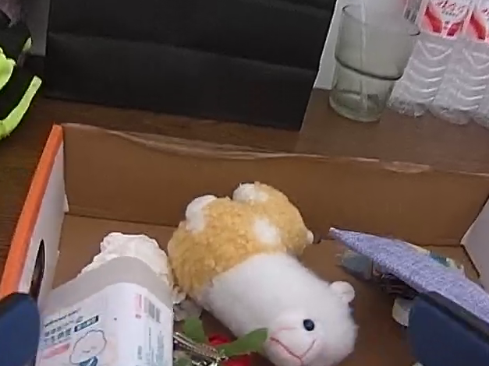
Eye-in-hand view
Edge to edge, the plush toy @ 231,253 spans 4.7 inches.
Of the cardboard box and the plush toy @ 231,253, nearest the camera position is the plush toy.
